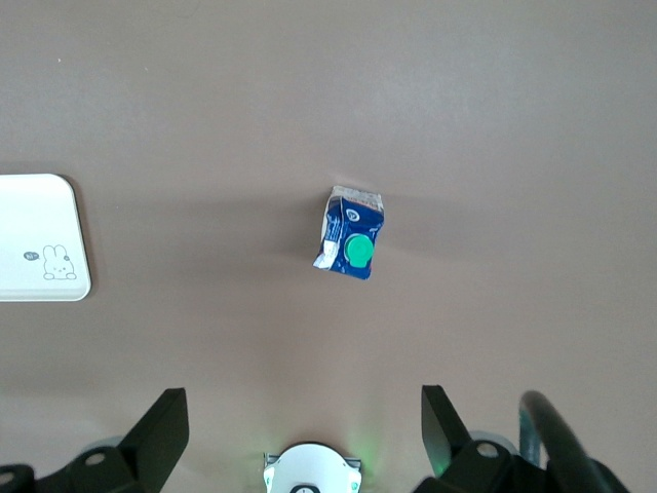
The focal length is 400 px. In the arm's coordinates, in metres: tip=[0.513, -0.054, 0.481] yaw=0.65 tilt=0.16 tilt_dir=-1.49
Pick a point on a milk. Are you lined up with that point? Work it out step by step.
Milk: at (351, 234)
Going straight down, the gripper lands at: (341, 236)
Error right in the picture ≈ 0.011 m
Error up in the picture ≈ 0.002 m
Picture right, in the arm's axes = (cos(yaw), sin(yaw)) = (cos(0.65), sin(0.65)) = (0.796, 0.605)
Picture up, in the arm's axes = (-sin(yaw), cos(yaw)) = (-0.605, 0.796)
Move = error right × picture right + error up × picture up = 0.011 × (0.796, 0.605) + 0.002 × (-0.605, 0.796) = (0.008, 0.008) m
Goal = tip + move = (0.513, -0.054) + (0.008, 0.008) = (0.521, -0.046) m
Distance to move = √(0.008² + 0.008²) = 0.011 m
Lined up (within 0.02 m)? 0.011 < 0.02, so yes
